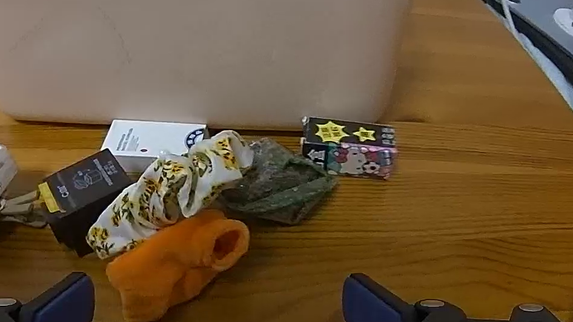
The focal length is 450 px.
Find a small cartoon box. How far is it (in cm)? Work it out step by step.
Position in the image: (343, 146)
Endpoints: (301, 142), (396, 153)
Size in pixels = sqrt((396 - 301)^2 + (153 - 142)^2) = 96 px
Real size: about 5.2 cm
Distance from the camera = focal length * real size / size in pixels = 450 * 5.2 / 96 = 24.4 cm
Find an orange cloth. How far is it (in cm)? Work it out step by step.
Position in the image: (178, 261)
Endpoints: (121, 298), (242, 222)
Size in pixels = sqrt((242 - 121)^2 + (298 - 222)^2) = 143 px
Real size: about 6.0 cm
Distance from the camera = focal length * real size / size in pixels = 450 * 6.0 / 143 = 18.9 cm
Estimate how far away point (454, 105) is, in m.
0.295
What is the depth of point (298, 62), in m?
0.228
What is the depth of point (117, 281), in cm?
18.4
